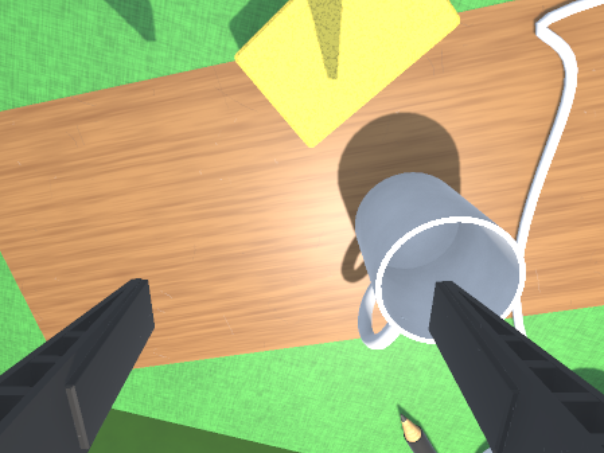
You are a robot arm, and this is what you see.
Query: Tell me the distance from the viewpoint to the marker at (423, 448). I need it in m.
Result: about 0.367 m
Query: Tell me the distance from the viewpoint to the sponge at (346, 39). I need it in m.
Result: about 0.213 m
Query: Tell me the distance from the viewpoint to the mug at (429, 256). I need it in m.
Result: about 0.306 m
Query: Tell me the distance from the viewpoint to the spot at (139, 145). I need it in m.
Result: about 0.276 m
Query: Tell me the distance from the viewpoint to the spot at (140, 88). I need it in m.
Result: about 0.261 m
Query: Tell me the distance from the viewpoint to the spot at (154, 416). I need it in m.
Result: about 0.379 m
